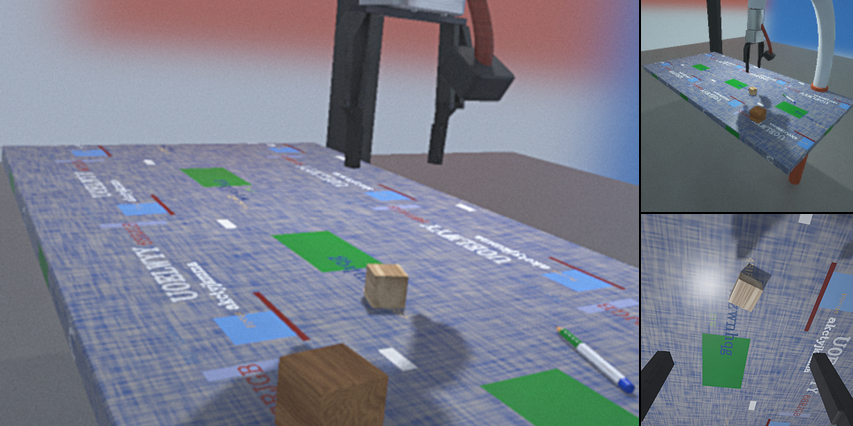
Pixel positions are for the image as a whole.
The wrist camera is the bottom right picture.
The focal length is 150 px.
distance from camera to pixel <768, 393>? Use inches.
About 12.6 inches.
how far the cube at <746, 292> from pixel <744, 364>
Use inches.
About 5.9 inches.
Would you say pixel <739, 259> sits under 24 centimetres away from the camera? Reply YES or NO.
YES.
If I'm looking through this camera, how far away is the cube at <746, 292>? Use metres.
About 0.175 metres.
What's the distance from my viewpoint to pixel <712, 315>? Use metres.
About 0.227 metres.
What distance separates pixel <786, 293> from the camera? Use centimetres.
About 20.7 centimetres.
